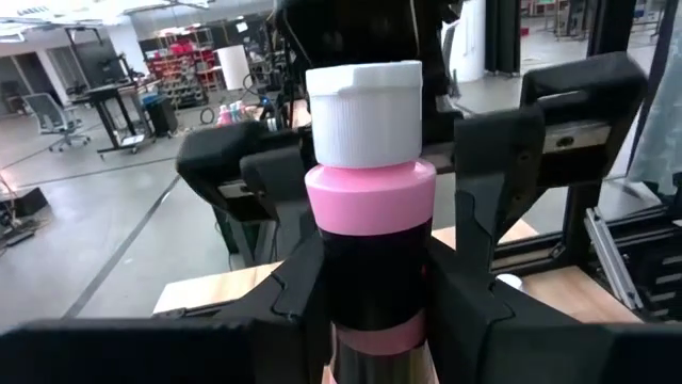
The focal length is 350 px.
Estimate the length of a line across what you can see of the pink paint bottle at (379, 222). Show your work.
True size: about 2.7 cm
Edges: (317, 222), (429, 222)
Size in the image = 429 - 317 = 112 px
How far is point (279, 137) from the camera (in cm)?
15.6
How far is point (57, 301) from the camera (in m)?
2.182
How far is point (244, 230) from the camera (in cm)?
180.4
